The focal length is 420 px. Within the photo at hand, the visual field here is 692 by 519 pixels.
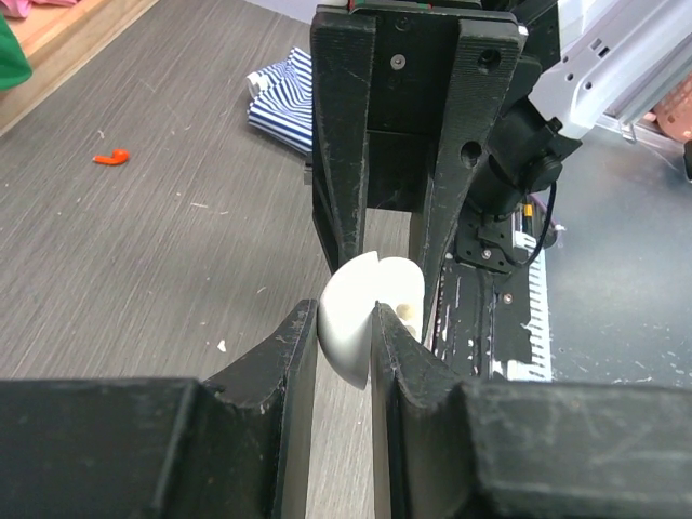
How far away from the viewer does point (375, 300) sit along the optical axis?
0.137m

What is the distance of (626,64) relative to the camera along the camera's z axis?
34.4 centimetres

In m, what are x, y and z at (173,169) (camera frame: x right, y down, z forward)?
(-0.183, -0.098, 0.448)

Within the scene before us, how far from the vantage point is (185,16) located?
0.577m

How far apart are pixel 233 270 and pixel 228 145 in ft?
0.532

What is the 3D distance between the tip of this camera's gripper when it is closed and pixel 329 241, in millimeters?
60

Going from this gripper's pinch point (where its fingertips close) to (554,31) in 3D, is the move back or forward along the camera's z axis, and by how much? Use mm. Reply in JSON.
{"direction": "forward", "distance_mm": 103}

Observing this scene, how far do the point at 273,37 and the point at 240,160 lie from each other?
9.59 inches

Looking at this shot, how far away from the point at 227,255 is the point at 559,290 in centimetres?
37.4

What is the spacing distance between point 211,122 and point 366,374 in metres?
0.441

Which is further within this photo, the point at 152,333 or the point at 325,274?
the point at 325,274

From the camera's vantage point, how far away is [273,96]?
49.1 centimetres

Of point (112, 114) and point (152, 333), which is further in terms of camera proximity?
point (112, 114)

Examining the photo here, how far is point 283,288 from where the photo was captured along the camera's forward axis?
16.15 inches

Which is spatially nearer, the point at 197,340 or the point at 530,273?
the point at 197,340

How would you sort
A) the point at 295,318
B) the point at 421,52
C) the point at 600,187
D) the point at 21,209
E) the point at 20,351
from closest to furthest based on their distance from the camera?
the point at 295,318 < the point at 421,52 < the point at 20,351 < the point at 21,209 < the point at 600,187

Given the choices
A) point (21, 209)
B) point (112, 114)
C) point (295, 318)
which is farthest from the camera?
point (112, 114)

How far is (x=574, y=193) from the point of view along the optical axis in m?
0.588

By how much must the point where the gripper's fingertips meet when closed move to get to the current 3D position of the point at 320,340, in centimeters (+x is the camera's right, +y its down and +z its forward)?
(-0.6, 0.8, -1.3)

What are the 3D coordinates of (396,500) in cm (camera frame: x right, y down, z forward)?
(0.9, 4.1, 7.3)

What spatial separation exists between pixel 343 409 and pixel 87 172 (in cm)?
34.1

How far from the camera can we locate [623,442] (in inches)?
1.24

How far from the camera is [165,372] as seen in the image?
34.7 centimetres

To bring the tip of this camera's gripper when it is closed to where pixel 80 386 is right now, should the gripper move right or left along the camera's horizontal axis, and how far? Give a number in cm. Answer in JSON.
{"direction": "left", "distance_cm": 1.9}

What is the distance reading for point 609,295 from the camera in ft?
1.658

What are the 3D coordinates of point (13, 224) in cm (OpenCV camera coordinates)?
(-29.9, -3.3, 37.7)

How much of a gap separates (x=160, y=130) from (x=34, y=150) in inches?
4.80
